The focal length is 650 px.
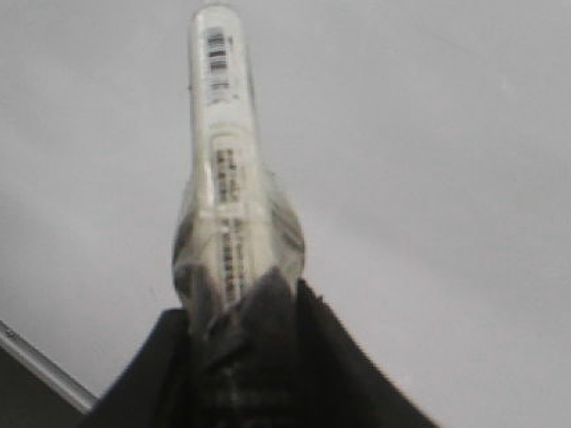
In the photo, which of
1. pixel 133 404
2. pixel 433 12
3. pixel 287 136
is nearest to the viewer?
pixel 133 404

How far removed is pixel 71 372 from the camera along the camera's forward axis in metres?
0.442

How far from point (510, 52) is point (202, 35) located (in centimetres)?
19.9

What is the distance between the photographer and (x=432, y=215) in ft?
1.026

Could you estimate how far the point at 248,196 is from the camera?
0.108m

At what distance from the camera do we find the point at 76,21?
0.369 meters

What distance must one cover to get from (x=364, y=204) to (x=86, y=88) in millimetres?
179

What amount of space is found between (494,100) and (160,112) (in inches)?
6.92

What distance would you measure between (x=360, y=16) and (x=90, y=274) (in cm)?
23.2

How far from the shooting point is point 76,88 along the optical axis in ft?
1.249

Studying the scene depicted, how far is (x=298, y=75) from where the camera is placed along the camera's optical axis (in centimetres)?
32.2

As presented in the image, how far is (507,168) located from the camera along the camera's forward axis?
11.58 inches

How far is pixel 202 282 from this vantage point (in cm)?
10.5

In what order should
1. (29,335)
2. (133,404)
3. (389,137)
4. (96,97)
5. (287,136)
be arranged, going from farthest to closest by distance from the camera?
1. (29,335)
2. (96,97)
3. (287,136)
4. (389,137)
5. (133,404)

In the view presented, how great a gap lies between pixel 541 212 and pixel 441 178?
1.71 inches

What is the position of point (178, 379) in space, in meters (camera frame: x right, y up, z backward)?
(-0.015, -0.023, -0.092)

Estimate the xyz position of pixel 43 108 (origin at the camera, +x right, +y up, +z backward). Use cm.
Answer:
(-15.1, 6.5, -39.5)

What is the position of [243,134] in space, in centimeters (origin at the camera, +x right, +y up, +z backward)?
(-0.7, 1.3, -11.0)

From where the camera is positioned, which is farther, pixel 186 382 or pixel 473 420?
pixel 473 420

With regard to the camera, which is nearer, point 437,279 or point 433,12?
point 433,12

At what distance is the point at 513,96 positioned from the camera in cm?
28.6

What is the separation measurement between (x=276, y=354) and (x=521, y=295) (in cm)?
23.6

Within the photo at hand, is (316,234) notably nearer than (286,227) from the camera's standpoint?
No
